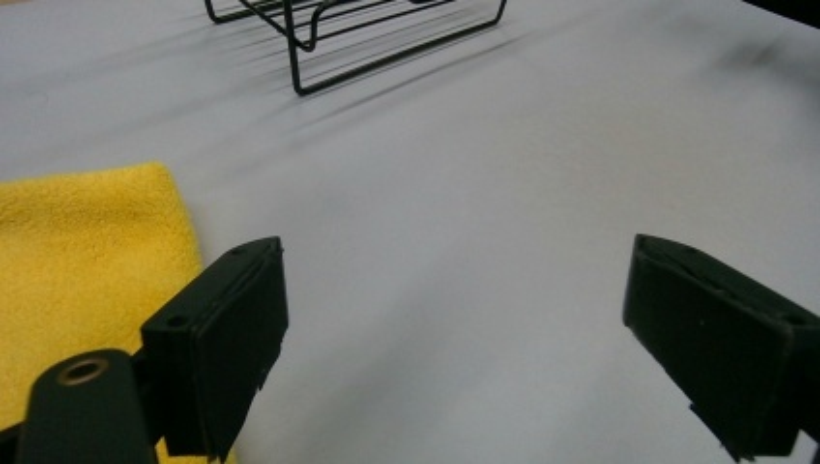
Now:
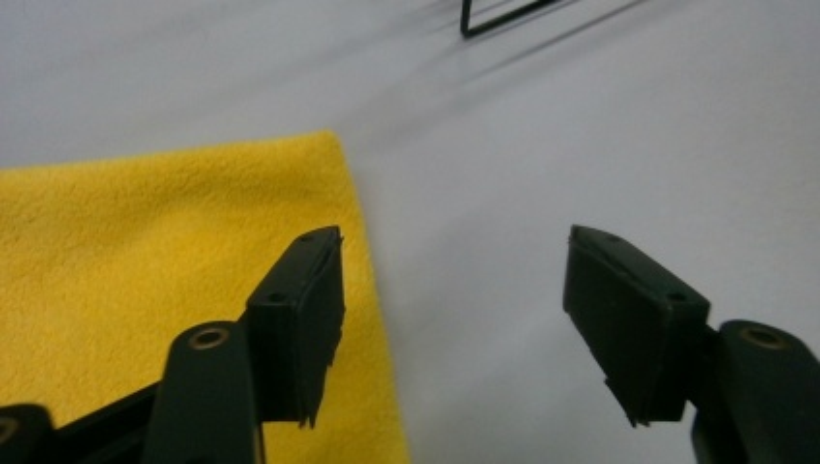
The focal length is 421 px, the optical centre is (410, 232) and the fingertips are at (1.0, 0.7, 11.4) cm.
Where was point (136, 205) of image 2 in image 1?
out of view
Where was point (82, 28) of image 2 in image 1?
out of view
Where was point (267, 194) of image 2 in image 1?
[93, 217]
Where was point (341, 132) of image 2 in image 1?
[174, 168]
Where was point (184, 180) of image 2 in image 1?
[1, 210]
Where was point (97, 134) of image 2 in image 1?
out of view
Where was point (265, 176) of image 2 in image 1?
[90, 201]
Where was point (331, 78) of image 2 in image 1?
[173, 130]
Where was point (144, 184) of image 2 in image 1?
out of view
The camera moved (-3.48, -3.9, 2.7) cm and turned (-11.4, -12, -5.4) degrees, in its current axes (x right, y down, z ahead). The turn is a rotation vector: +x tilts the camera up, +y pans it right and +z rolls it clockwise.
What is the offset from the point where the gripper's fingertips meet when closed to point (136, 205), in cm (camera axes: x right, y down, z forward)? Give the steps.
In image 1: out of view, so can't triangulate
Depth by eye ≈ 16.8 cm
Right of the camera ≈ -11.1 cm
Down from the camera ≈ -1.1 cm
Offset = (right, down, depth) - fingertips = (-11.1, -1.1, 16.8) - (1.0, 0.7, 11.4) = (-12.1, -1.8, 5.4) cm
Would closing now pinch that exact spot? no
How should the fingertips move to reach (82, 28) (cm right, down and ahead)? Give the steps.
In image 1: out of view, so can't triangulate
Depth by eye ≈ 22.8 cm
Right of the camera ≈ -18.0 cm
Down from the camera ≈ -11.2 cm
Offset = (right, down, depth) - fingertips = (-18.0, -11.2, 22.8) - (1.0, 0.7, 11.4) = (-19.0, -11.9, 11.4) cm
Would closing now pinch that exact spot? no
